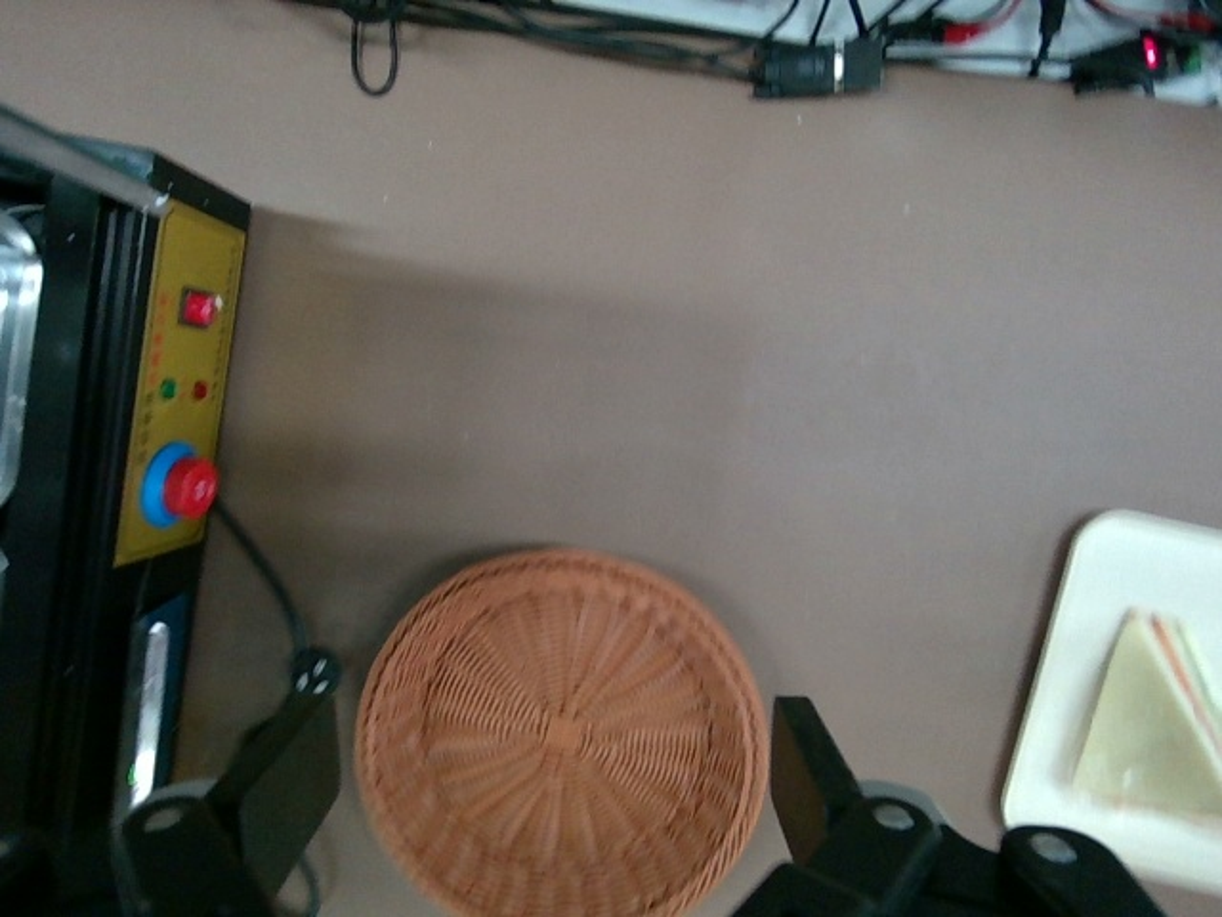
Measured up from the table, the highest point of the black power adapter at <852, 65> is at 0.019 m.
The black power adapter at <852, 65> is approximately 0.031 m in width.
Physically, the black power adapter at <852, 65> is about 0.089 m in length.
